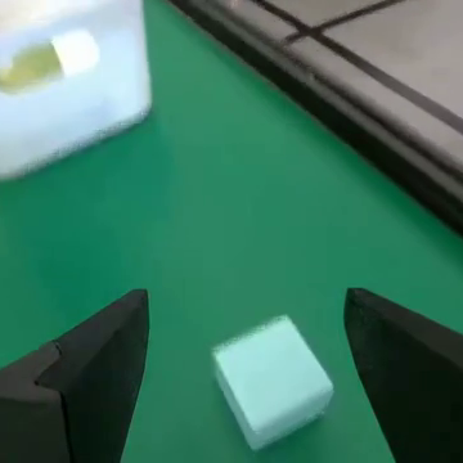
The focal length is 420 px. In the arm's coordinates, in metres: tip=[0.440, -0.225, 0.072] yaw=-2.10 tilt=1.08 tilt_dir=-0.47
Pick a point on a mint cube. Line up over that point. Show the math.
Mint cube: at (272, 381)
Going straight down, the gripper lands at: (248, 369)
Gap right in the image ~ 0.008 m
Gap up in the image ~ -0.004 m
Image right, in the arm's axes = (cos(yaw), sin(yaw)) = (cos(-2.10), sin(-2.10)) = (-0.505, -0.863)
Image up, in the arm's axes = (-sin(yaw), cos(yaw)) = (0.863, -0.505)
Move = gap right * image right + gap up * image up = 0.008 * (-0.505, -0.863) + (-0.004) * (0.863, -0.505) = (-0.007, -0.005) m
New position = tip + move = (0.440, -0.225) + (-0.007, -0.005) = (0.433, -0.230) m
Distance to move = sqrt((-0.007)**2 + (-0.005)**2) = 0.009 m
Already lined up (within 0.02 m)? 0.009 < 0.02, so yes
